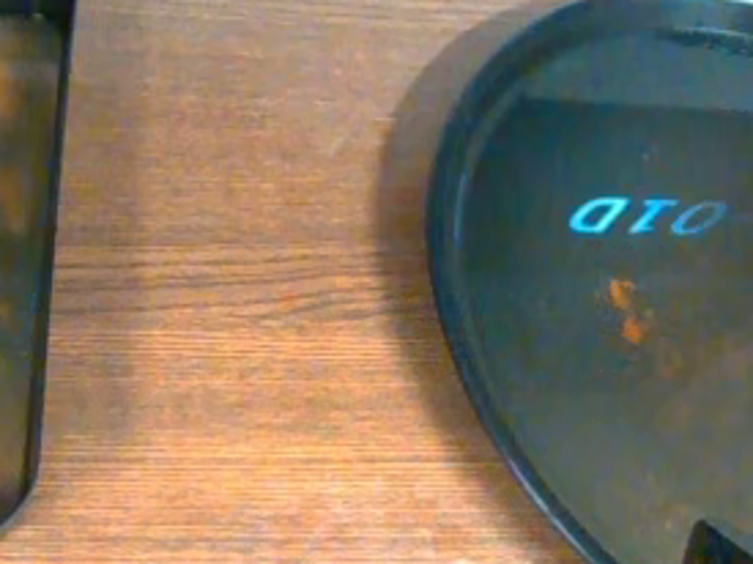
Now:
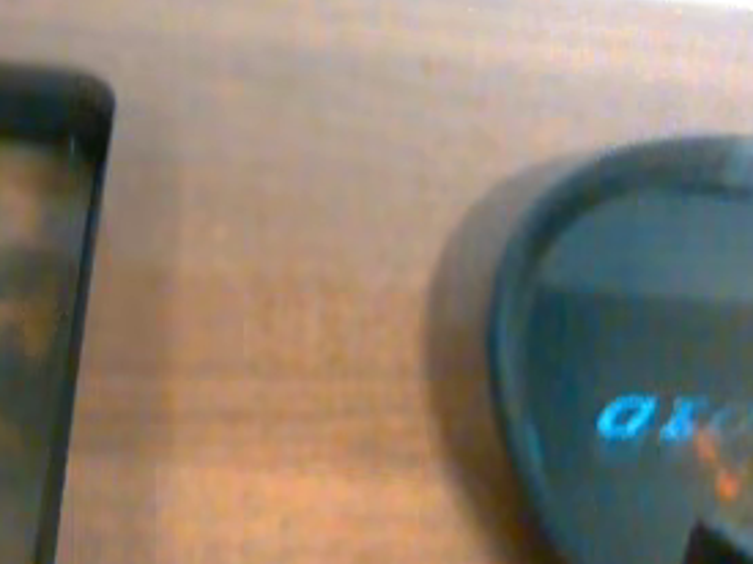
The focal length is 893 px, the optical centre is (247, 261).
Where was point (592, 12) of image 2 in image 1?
out of view
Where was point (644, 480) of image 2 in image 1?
[561, 327]
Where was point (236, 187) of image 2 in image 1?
[199, 52]
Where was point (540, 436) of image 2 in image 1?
[472, 291]
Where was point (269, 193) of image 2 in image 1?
[231, 57]
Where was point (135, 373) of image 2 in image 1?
[108, 244]
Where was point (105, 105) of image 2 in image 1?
out of view
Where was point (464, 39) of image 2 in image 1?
out of view
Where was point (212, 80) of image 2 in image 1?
out of view
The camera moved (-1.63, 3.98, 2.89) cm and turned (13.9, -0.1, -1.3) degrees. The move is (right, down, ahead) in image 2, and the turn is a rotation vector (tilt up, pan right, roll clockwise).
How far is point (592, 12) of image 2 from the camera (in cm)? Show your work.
Match in image 1: out of view, so can't triangulate
Depth by eye ≈ 59.7 cm
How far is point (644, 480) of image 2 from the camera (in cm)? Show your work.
Match in image 1: (561, 327)
Lens distortion: small
With the camera's turn undone = (561, 327) rotated by (-13.9, 0.1, 1.3) degrees = (574, 561)
Parallax in y = 561 - 480 = 81 px
Pixels from centre = 561 - 261 = 300 px
Depth = (focal length · move down - pixels from centre · move ahead) / parallax = (893 · 3.98 - 300 · 2.89) / 81 = (3554.14 - 867) / 81 = 2687.14 / 81 = 33.2 cm
